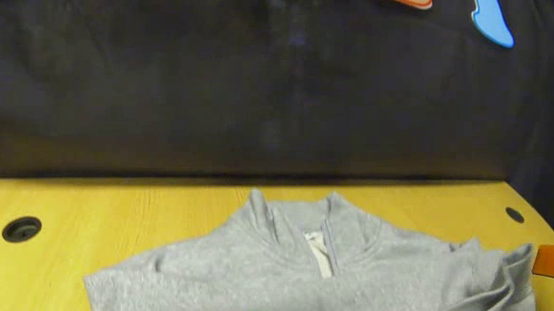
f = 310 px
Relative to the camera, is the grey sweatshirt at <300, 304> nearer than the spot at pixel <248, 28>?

yes

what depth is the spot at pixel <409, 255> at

289 millimetres

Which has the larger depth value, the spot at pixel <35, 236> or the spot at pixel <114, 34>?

the spot at pixel <114, 34>

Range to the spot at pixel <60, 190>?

320 millimetres

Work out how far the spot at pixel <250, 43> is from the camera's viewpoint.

327 millimetres

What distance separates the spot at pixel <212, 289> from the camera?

223 millimetres

